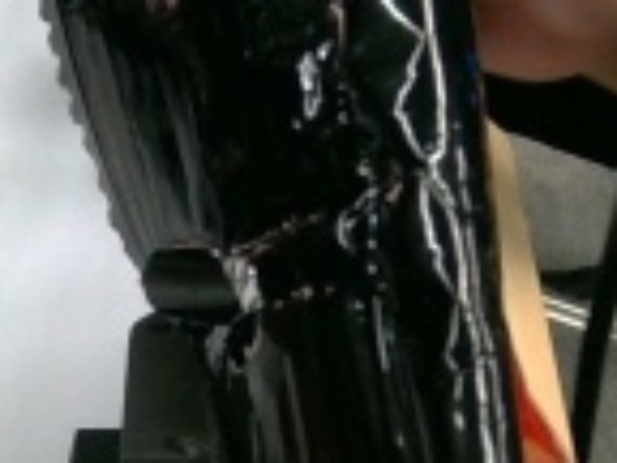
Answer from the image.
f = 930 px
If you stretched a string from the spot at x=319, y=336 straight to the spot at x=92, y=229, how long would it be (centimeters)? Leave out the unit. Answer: 20.2
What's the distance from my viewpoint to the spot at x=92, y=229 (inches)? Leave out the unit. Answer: 10.4
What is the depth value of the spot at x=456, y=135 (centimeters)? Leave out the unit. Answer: 7.5
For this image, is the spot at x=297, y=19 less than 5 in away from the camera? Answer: yep
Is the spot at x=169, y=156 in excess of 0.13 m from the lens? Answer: nope
